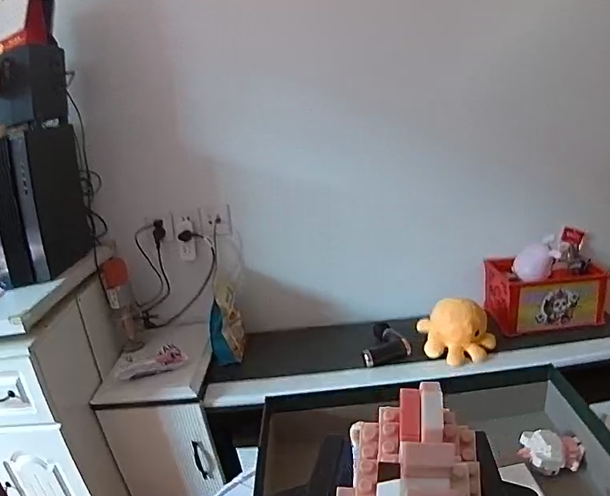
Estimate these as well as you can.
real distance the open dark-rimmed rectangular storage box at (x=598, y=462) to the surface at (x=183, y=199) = 1.25 metres
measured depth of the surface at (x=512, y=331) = 1.25 metres
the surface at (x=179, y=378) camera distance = 1.16 metres
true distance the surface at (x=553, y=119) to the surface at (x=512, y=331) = 0.65 metres
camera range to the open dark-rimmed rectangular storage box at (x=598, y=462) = 0.32 metres
